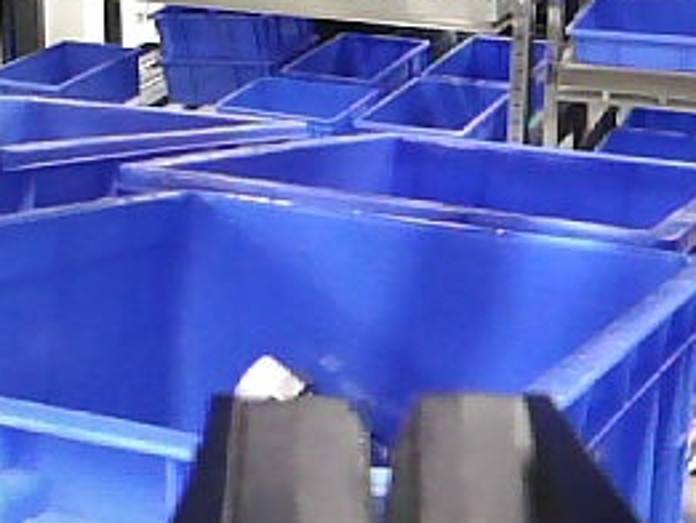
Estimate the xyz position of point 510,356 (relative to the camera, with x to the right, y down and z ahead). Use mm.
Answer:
(90, 52, 733)

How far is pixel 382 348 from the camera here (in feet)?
2.493

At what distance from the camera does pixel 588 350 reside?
1.589ft

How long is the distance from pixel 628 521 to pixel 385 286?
65.2 cm

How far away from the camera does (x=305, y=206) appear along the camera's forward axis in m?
0.768

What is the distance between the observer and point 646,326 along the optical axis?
530 millimetres

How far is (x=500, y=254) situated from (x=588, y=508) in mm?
628

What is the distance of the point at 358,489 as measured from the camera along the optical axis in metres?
0.106

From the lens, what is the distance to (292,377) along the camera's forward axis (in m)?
0.769

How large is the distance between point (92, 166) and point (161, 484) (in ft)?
2.047

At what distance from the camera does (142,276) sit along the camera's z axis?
29.50 inches

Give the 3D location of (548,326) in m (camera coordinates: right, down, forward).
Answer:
(0.109, 0.035, 0.722)

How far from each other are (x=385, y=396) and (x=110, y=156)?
1.012ft

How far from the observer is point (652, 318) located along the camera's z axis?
0.547 meters

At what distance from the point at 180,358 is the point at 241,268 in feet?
0.215

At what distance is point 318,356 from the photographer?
0.774 meters

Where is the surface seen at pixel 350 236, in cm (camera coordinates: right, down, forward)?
(0.2, -1.5, 75.7)
